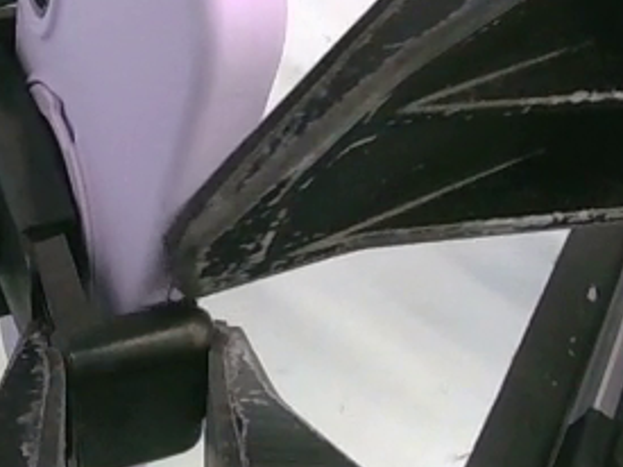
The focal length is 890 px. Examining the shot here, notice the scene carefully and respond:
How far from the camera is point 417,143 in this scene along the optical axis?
0.141 m

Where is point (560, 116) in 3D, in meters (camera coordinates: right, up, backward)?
(0.040, 0.019, -0.153)

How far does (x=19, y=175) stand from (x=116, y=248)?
2.7 centimetres

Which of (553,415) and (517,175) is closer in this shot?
(517,175)

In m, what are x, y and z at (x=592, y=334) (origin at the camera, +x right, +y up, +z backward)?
(0.140, -0.051, -0.482)

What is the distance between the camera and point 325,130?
0.121 metres

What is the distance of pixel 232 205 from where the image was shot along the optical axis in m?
0.123

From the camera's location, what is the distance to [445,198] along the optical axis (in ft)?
0.490

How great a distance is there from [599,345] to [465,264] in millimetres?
76

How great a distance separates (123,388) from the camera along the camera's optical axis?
106 millimetres

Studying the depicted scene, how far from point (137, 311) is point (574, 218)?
0.073 meters

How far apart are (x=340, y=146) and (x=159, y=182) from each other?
0.026 m

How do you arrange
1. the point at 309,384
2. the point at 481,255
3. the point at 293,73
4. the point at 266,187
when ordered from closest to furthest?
the point at 266,187, the point at 309,384, the point at 481,255, the point at 293,73

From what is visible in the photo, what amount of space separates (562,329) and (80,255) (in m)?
0.367

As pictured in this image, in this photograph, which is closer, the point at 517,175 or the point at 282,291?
the point at 517,175

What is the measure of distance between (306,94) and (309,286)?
0.304 m

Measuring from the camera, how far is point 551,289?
489 millimetres

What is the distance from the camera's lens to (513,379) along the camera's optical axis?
437 millimetres

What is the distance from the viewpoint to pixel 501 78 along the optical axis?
0.137m

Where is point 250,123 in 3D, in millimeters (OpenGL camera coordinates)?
(-9, 15, -122)

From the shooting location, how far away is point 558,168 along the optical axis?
0.513 ft

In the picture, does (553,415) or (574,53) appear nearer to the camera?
(574,53)

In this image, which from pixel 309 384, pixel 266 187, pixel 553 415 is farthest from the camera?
pixel 553 415
